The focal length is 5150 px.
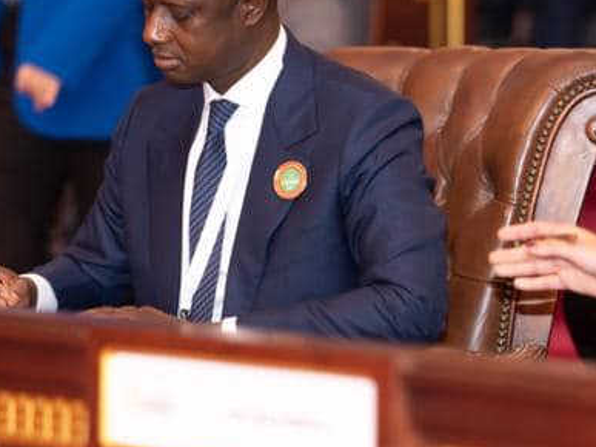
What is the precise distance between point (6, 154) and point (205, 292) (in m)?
2.63

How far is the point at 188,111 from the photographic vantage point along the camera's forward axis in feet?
23.4

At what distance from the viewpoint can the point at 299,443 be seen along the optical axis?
16.4 feet

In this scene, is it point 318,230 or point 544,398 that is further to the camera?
point 318,230

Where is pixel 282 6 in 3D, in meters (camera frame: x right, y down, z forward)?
(-0.04, -0.55, 13.02)

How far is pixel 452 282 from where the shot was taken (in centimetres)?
760

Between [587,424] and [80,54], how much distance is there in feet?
15.0

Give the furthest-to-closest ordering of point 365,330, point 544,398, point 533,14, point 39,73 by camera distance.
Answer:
point 533,14, point 39,73, point 365,330, point 544,398

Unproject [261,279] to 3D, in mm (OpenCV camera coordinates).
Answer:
(-49, 74, 6783)

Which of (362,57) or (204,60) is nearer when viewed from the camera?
(204,60)

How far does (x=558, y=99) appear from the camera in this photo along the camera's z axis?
7.48m

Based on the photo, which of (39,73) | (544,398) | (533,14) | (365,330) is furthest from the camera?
(533,14)

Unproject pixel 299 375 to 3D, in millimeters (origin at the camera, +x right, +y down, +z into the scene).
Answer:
(1, 146, 4976)

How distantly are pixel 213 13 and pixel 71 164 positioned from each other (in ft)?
8.92

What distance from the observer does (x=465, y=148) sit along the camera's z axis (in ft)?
25.2

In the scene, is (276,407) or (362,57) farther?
(362,57)

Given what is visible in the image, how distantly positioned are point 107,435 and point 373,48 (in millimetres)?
2854

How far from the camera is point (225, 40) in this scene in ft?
22.4

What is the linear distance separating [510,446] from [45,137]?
471cm

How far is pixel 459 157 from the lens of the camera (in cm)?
768

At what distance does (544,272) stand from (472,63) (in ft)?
6.57

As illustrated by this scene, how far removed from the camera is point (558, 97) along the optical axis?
748 cm

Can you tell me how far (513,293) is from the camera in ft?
24.7
